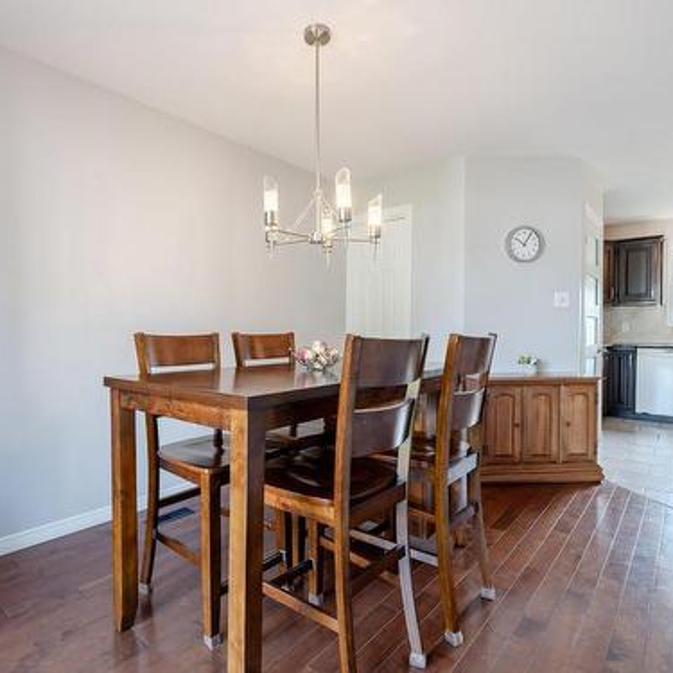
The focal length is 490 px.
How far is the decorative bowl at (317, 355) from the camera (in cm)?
205.6
